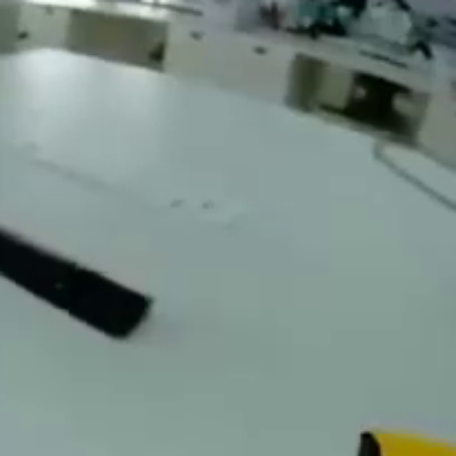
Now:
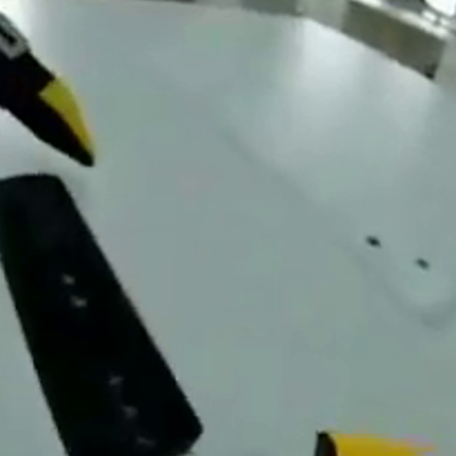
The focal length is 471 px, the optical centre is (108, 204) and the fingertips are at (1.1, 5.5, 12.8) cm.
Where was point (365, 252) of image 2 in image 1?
[173, 207]
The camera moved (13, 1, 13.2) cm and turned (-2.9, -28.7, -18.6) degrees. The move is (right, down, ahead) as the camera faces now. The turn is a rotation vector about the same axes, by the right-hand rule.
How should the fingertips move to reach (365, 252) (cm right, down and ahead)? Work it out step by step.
Same point in image 1: (173, 207)
Lens distortion: too large to triangulate
Estimated depth ≈ 24.0 cm
Right of the camera ≈ 14.8 cm
Down from the camera ≈ 2.7 cm
From the fingertips = (right, down, depth) − fingertips = (14.8, 2.7, 24.0) − (1.1, 5.5, 12.8) = (13.7, -2.8, 11.2) cm
Between the fingers? no
